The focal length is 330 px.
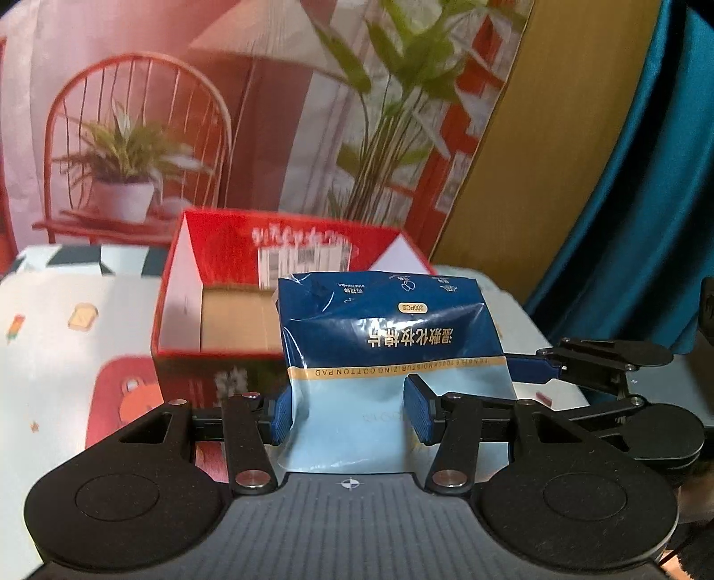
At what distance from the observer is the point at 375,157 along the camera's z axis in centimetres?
64.5

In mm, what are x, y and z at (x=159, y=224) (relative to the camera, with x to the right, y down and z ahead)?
(-386, -155, 569)

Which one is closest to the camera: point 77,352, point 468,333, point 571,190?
point 468,333

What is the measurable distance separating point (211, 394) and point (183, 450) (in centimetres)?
17.0

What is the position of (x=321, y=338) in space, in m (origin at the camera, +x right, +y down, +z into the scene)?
(-0.013, 0.016, 0.142)

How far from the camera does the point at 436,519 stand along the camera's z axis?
4.7cm

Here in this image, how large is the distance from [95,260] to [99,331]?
174 mm

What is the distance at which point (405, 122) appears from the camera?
0.606 m

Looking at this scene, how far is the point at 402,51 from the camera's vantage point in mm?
512

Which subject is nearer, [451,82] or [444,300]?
[444,300]

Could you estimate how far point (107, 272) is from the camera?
0.390 metres

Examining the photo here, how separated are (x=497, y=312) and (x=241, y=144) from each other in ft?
1.944

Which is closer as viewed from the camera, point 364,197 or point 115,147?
point 115,147

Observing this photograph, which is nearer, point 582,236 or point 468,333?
point 468,333

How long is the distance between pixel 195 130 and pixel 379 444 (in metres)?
0.619

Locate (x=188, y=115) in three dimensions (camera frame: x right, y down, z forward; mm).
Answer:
(-305, -348, 491)

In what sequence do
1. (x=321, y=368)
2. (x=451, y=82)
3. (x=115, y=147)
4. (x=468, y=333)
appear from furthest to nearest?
(x=451, y=82) > (x=115, y=147) > (x=468, y=333) > (x=321, y=368)

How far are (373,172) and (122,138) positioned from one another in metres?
0.518

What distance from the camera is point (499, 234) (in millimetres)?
769

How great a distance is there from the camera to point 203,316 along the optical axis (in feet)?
1.257

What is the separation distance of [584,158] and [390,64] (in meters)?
0.550

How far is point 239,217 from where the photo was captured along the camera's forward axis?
0.393 metres

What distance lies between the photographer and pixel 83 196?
472mm
